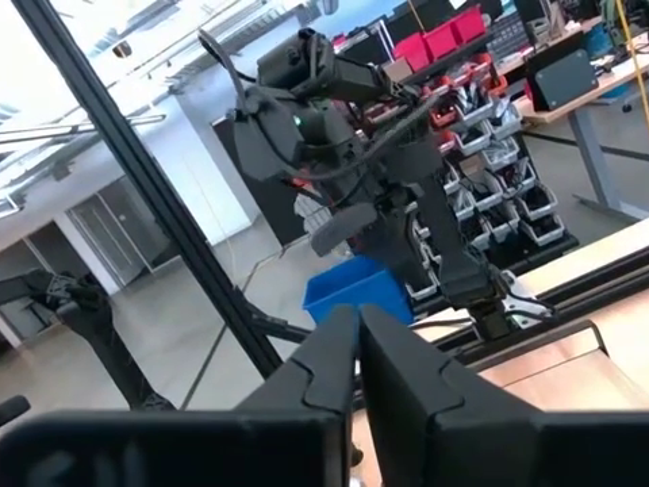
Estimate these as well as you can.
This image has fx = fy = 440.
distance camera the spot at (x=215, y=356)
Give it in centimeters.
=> Approximately 344.9 centimeters
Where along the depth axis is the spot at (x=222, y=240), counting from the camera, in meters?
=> Approximately 5.176 meters
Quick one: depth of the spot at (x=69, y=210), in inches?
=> Approximately 194.2 inches
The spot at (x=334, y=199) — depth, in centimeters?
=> Approximately 41.5 centimeters
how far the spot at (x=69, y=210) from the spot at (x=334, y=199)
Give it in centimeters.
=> Approximately 541.2 centimeters
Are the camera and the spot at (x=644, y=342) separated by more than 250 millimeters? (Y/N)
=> Y
